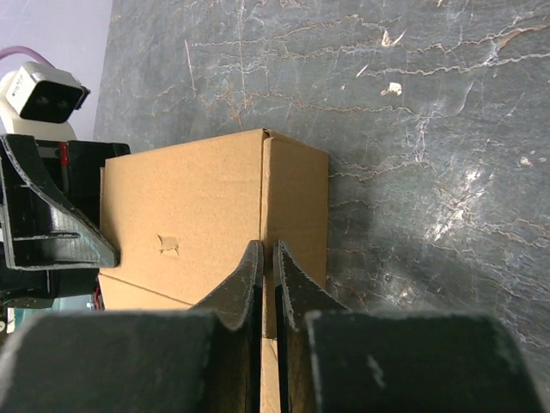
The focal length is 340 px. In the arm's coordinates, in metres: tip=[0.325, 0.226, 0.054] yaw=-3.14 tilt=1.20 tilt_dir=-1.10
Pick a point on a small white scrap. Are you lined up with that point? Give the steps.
Small white scrap: at (394, 88)
Where the gripper would land if lowered vertically: (311, 246)
Error right in the image ~ 0.038 m
Error up in the image ~ 0.074 m
Image right, in the arm's axes = (cos(yaw), sin(yaw)) = (cos(-3.14), sin(-3.14)) = (-1.000, -0.002)
Image up, in the arm's axes = (-sin(yaw), cos(yaw)) = (0.002, -1.000)
Move = error right * image right + error up * image up = 0.038 * (-1.000, -0.002) + 0.074 * (0.002, -1.000) = (-0.038, -0.074) m
Goal = tip + move = (0.325, 0.226) + (-0.038, -0.074) = (0.287, 0.152) m
Distance to move = sqrt((-0.038)**2 + (-0.074)**2) = 0.083 m
Lined up (within 0.02 m)? 0.083 >= 0.02, so no
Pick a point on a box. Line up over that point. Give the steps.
Box: at (184, 206)
Where the gripper would land if lowered vertically: (311, 246)
Error right in the image ~ -0.062 m
Error up in the image ~ 0.022 m
Image right, in the arm's axes = (cos(yaw), sin(yaw)) = (cos(-3.14), sin(-3.14)) = (-1.000, -0.002)
Image up, in the arm's axes = (-sin(yaw), cos(yaw)) = (0.002, -1.000)
Move = error right * image right + error up * image up = -0.062 * (-1.000, -0.002) + 0.022 * (0.002, -1.000) = (0.062, -0.022) m
Goal = tip + move = (0.325, 0.226) + (0.062, -0.022) = (0.387, 0.204) m
Distance to move = sqrt(0.062**2 + (-0.022)**2) = 0.066 m
Lined up to begin with (within 0.02 m)? 0.066 >= 0.02, so no
